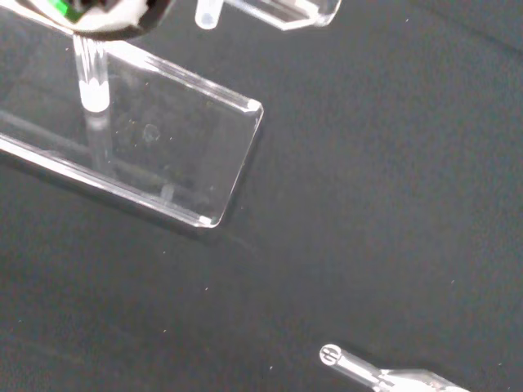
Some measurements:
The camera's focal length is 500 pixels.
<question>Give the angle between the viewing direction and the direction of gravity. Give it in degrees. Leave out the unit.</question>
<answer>25</answer>
